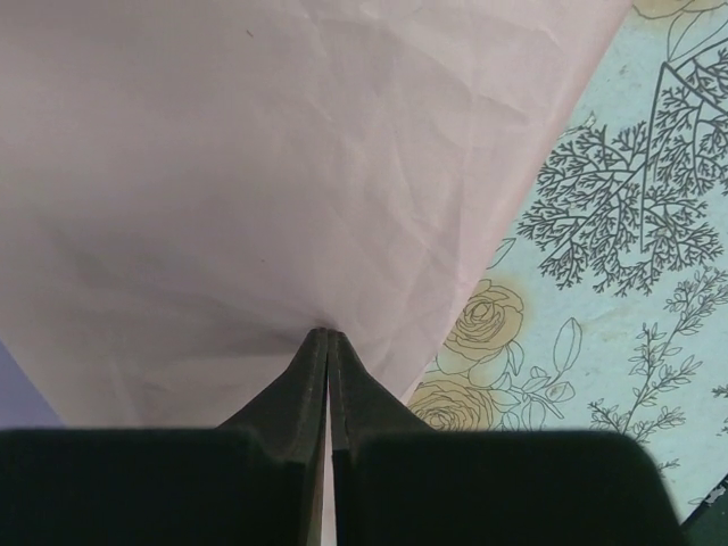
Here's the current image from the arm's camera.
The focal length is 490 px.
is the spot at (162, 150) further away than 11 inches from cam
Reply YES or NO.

NO.

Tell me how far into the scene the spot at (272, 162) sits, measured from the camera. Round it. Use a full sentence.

The distance between the lens and the spot at (272, 162) is 5 inches.

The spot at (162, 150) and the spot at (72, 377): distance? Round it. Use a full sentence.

Measured point to point, the spot at (162, 150) and the spot at (72, 377) are 3 inches apart.

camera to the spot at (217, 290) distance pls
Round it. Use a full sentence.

The spot at (217, 290) lies at roughly 5 inches from the camera.

